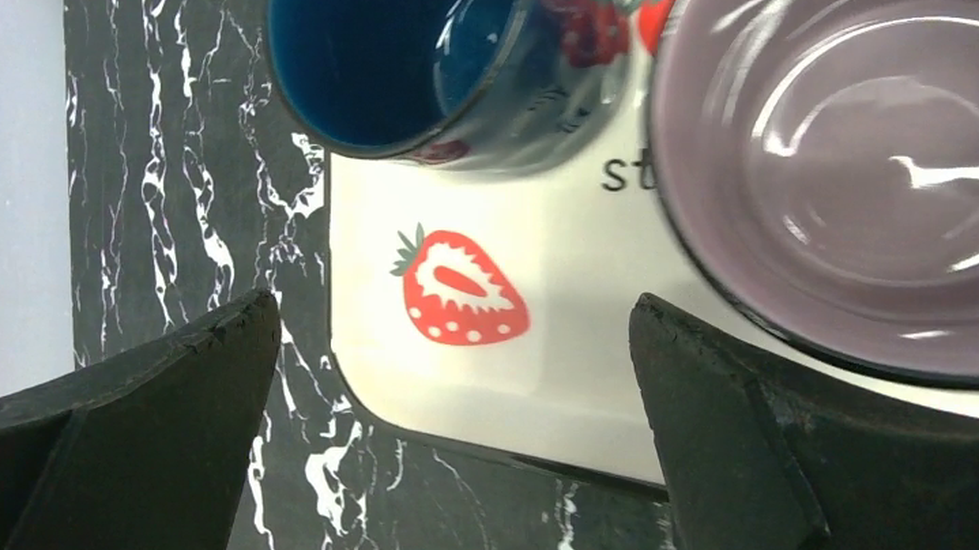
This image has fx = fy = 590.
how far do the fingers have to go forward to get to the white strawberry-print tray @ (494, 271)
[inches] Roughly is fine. 2 in from the fingertips.
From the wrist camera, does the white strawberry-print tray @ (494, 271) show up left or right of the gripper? I'd say right.
